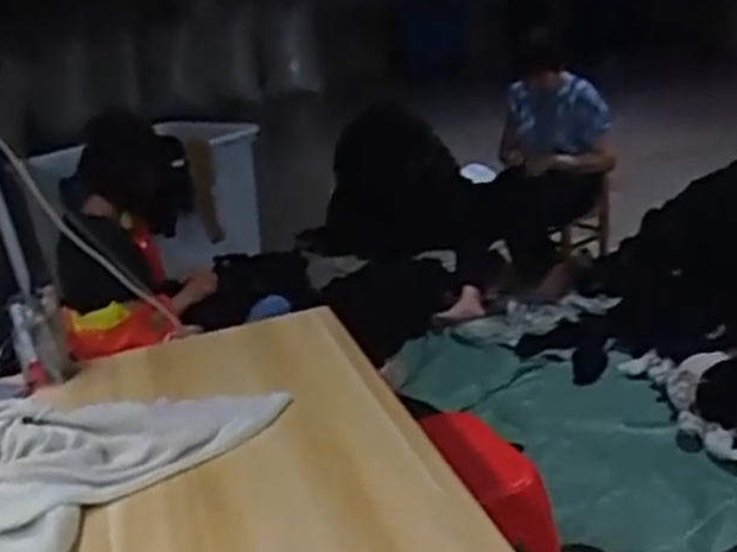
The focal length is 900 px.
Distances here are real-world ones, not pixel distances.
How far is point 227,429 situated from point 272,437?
0.267 feet

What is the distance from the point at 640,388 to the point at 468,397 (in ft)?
1.648

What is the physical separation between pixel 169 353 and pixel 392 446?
0.562 metres

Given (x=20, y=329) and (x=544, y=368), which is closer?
(x=20, y=329)

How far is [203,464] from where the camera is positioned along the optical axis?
1.186 metres

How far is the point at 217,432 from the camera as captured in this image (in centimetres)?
126.5

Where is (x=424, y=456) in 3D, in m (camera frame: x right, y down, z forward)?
(0.070, 0.227, 1.131)

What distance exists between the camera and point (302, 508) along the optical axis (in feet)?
3.486

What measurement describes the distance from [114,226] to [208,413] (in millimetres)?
1246

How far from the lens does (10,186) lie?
1492mm

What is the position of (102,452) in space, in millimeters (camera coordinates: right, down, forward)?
(-352, 235, 1188)

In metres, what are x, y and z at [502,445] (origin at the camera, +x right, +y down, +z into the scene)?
(0.233, 0.296, 1.570)

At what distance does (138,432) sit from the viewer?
48.72 inches

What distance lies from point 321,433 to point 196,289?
4.437ft

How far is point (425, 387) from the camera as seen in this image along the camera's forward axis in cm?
276.0

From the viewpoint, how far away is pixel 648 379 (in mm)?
2662

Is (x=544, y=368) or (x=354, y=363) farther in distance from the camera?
(x=544, y=368)

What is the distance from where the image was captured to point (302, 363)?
136.2 cm

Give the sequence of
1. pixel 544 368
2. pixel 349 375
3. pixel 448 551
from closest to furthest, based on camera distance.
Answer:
pixel 448 551, pixel 349 375, pixel 544 368

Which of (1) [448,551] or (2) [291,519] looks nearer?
(1) [448,551]

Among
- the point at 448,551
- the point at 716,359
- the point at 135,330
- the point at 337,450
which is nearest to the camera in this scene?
the point at 448,551

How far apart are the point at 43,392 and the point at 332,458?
595mm

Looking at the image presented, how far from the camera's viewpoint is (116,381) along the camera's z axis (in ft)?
5.049
